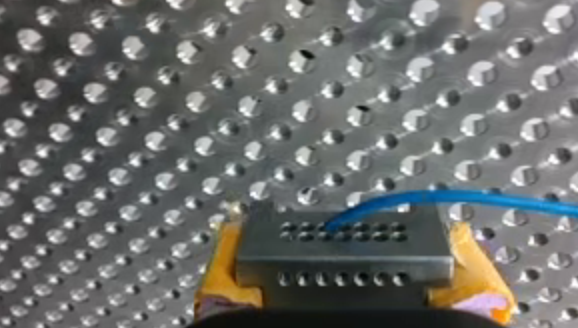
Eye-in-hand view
real distance point (53, 211) to point (67, 33) ... 9 cm
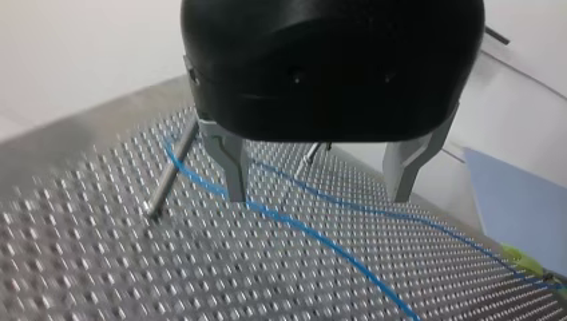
real distance point (407, 229) to point (141, 191) ... 42 cm
